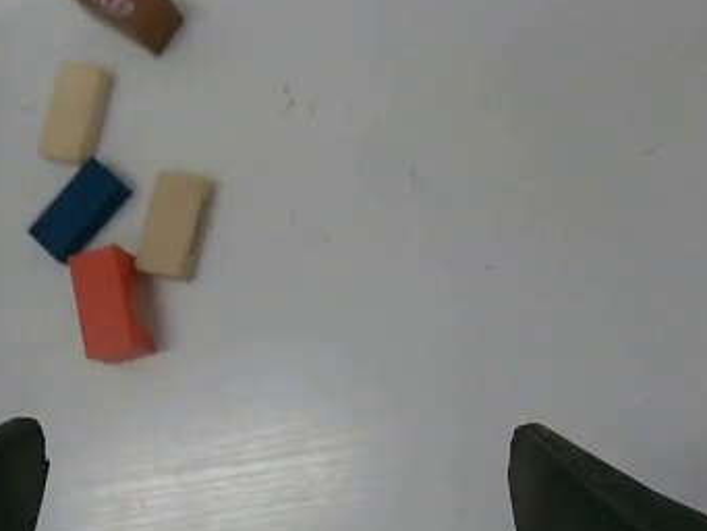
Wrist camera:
Measuring sideways from the orange-red block at x=117, y=337, which edge of the frame, left or right, could a ruler reach in the shortest distance?

Left

Between the blue block at x=94, y=196 and the image centre, which has the larger pixel x-coordinate, the centre or the object?

The centre

